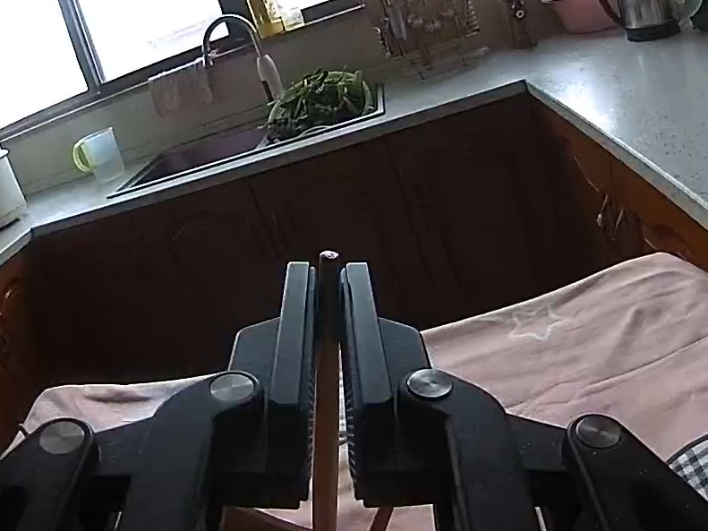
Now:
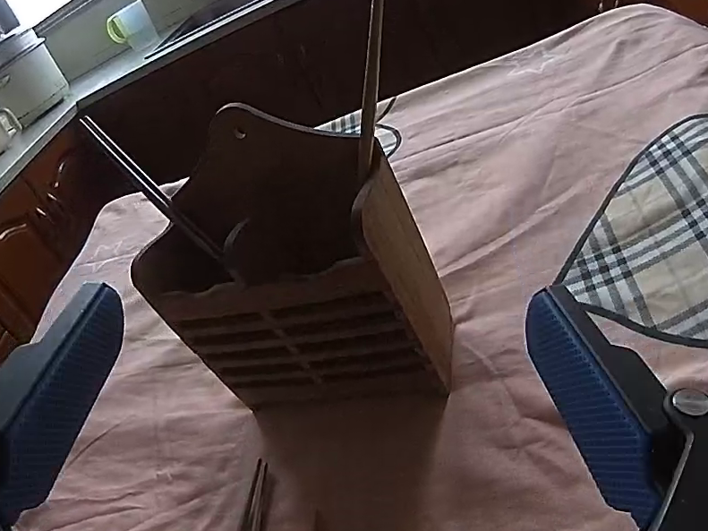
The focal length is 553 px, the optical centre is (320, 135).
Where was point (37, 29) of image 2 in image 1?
[1, 136]
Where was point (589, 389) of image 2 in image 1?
on the gripper
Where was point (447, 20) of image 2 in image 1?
[430, 203]
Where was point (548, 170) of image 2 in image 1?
hidden
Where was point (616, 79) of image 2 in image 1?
[631, 363]
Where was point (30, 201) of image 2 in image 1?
out of view
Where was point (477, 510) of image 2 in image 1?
out of view
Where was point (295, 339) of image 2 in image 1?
out of view
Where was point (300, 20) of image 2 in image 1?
[274, 186]
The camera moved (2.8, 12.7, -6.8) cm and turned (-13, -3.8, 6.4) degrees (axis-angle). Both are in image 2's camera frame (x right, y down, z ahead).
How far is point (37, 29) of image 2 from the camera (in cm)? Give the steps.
In image 1: (1, 136)
Lens distortion: too large to triangulate
Depth: about 223.6 cm
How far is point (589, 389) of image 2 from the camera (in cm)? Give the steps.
In image 1: it moves with the camera, so can't triangulate
Depth: about 8.0 cm
